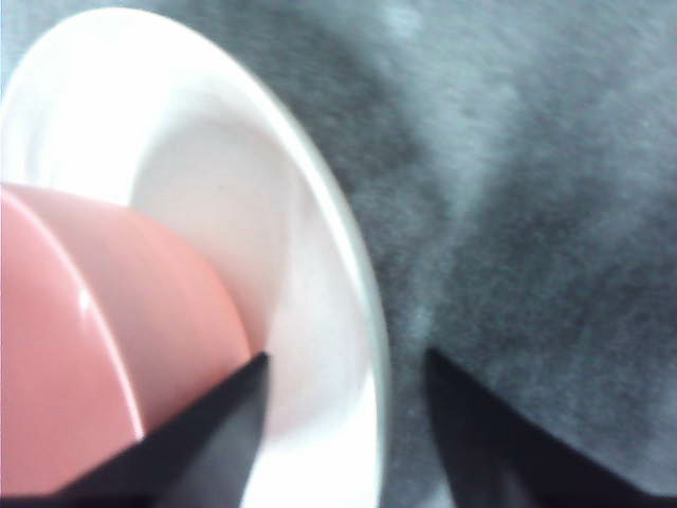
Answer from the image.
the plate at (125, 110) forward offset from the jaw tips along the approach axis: 2.0in
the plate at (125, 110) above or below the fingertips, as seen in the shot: above
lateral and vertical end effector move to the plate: left by 2.8in, up by 2.3in
